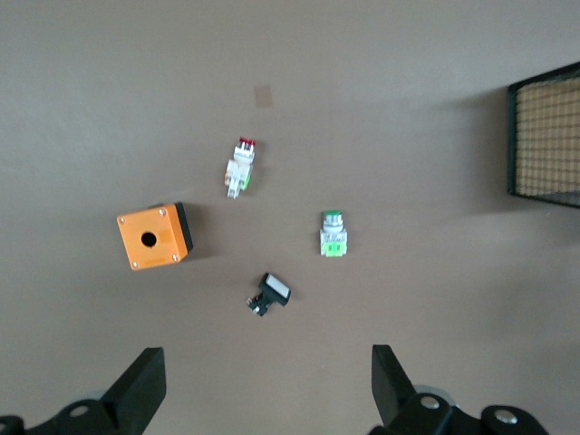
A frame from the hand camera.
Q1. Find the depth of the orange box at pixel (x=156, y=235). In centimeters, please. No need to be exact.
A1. ~47 cm

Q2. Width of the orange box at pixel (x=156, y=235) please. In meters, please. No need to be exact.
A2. ~0.09 m

